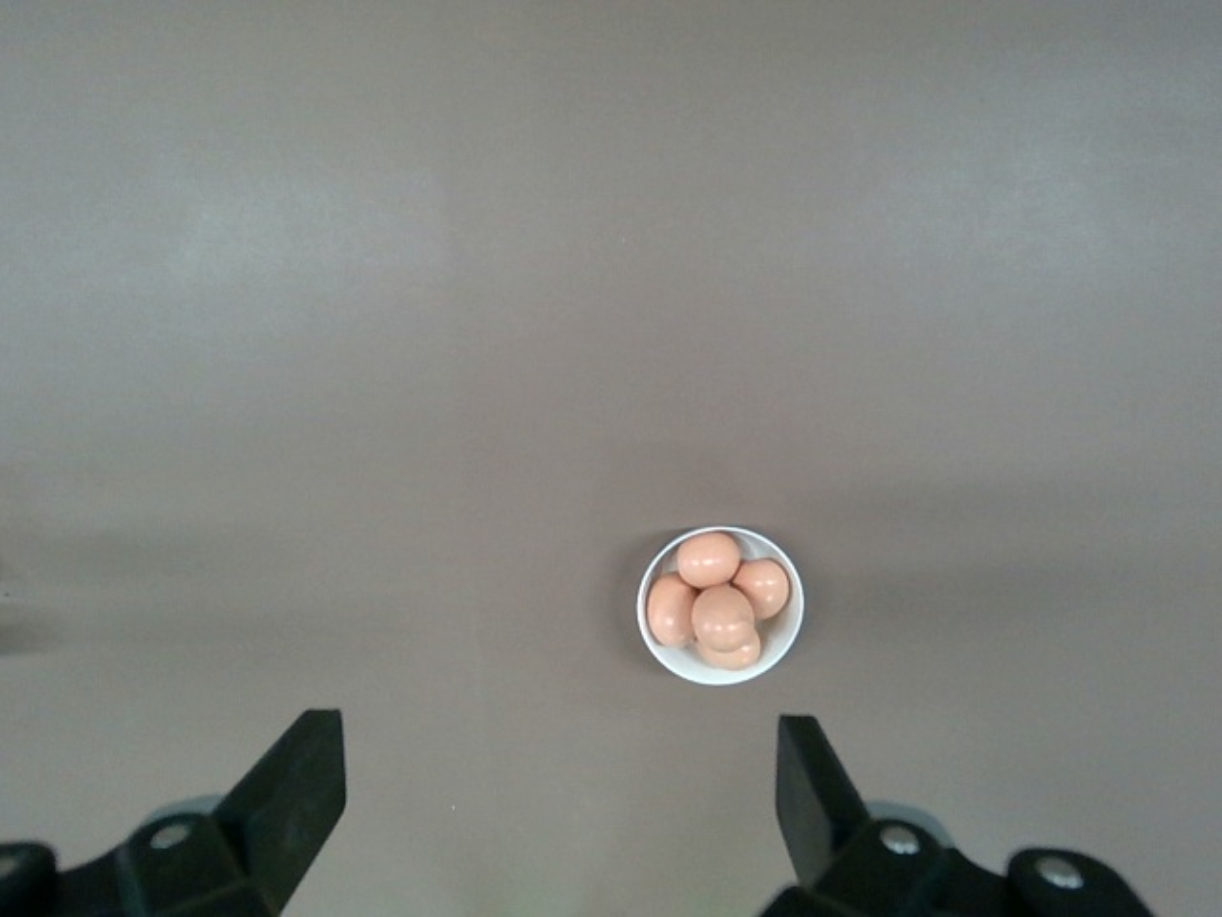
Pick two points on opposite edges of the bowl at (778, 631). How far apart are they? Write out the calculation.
Physical size ~ 11.9 cm
Edges: (638, 605), (802, 605)
Size in pixels = 802 - 638 = 164 px
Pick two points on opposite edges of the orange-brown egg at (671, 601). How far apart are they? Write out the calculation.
Physical size ~ 5.0 cm
Edges: (667, 644), (674, 573)
Size in pixels = sqrt((674 - 667)**2 + (644 - 573)**2) = 71 px
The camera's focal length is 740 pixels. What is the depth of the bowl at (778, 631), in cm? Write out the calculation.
Distance = focal length * physical size / size in pixels = 740 * 11.9 / 164 = 53.7 cm
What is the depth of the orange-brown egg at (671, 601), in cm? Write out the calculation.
Distance = focal length * physical size / size in pixels = 740 * 5.0 / 71 = 52.1 cm
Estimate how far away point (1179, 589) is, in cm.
57.4
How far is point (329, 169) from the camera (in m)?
0.52
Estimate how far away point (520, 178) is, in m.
0.52
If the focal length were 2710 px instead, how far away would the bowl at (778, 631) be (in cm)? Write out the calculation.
Distance = focal length * physical size / size in pixels = 2710 * 11.9 / 164 = 196.6 cm
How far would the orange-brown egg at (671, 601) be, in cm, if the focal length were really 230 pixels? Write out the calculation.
Distance = focal length * physical size / size in pixels = 230 * 5.0 / 71 = 16.2 cm
